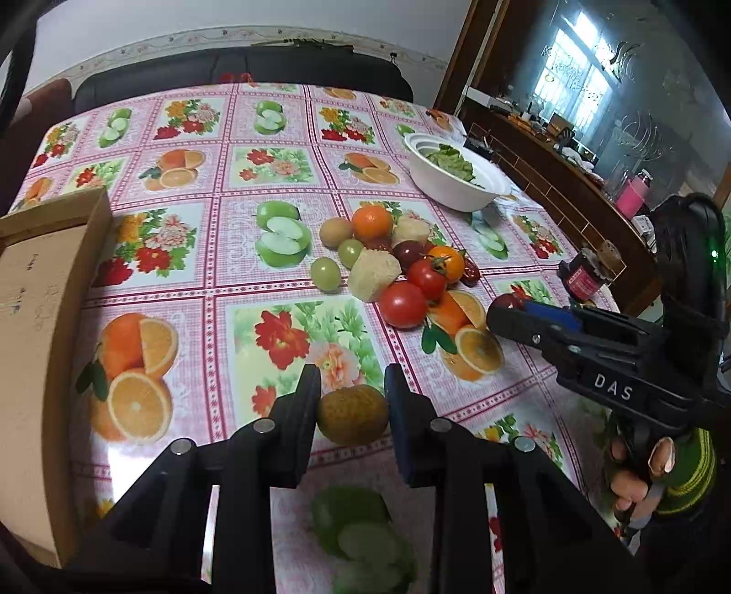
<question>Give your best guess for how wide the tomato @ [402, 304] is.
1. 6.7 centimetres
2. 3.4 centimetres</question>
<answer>2</answer>
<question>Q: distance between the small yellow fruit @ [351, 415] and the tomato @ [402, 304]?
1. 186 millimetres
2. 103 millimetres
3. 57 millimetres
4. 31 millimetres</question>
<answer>2</answer>
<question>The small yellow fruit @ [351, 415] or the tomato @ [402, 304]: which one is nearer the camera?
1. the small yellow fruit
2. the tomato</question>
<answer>1</answer>
